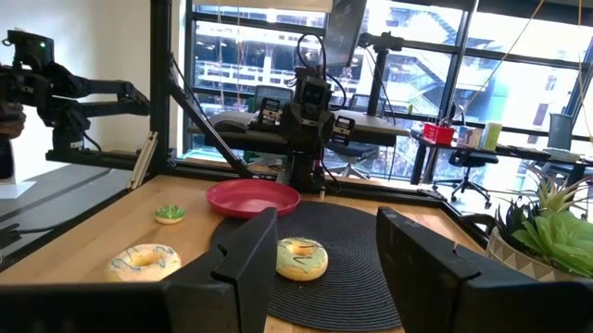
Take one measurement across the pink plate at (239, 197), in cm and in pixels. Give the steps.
True size ≈ 19.0 cm
Opposite edges: (207, 198), (299, 198)
Size in pixels = 299 - 207 = 92 px
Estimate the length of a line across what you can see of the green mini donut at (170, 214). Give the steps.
True size ≈ 4.9 cm
Opposite edges: (155, 214), (184, 214)
Size in pixels = 184 - 155 = 29 px
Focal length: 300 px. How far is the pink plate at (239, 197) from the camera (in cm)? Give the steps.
Distance from the camera = focal length · true size / size in pixels = 300 · 19.0 / 92 = 62.0 cm
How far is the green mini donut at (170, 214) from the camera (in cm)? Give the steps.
Distance from the camera = focal length · true size / size in pixels = 300 · 4.9 / 29 = 50.7 cm
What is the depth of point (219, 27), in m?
3.239
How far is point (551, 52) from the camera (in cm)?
322.7
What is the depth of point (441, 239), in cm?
7.8
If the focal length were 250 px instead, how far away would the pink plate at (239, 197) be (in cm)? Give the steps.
Distance from the camera = focal length · true size / size in pixels = 250 · 19.0 / 92 = 51.6 cm
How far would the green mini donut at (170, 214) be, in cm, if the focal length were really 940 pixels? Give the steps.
Distance from the camera = focal length · true size / size in pixels = 940 · 4.9 / 29 = 158.8 cm
